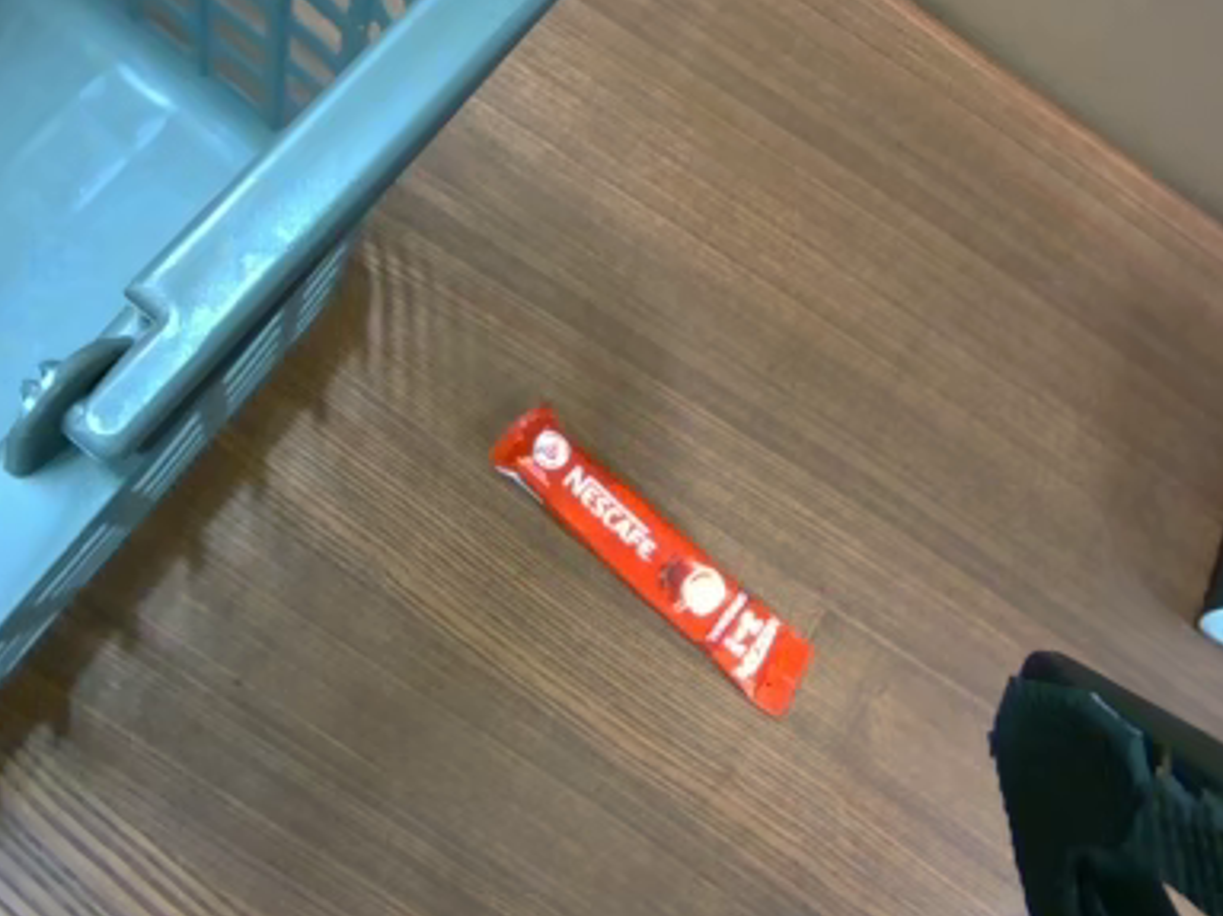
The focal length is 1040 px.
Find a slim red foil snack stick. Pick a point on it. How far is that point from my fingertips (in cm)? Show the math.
Where the fingertips would meet: pixel (481, 714), depth ~ 9.5 cm
Slim red foil snack stick: pixel (761, 652), depth ~ 41.9 cm
Ahead = object depth - fingertip depth = 41.9 - 9.5 = 32.4 cm
Right of the fingertips ~ 11.0 cm
Down from the fingertips ~ 9.0 cm
Total distance = sqrt(ahead**2 + right**2 + down**2) = sqrt(32.4**2 + 11.0**2 + 9.0**2) = 35.4 cm
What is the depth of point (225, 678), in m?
0.391
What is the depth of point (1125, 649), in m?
0.449
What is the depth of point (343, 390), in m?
0.426
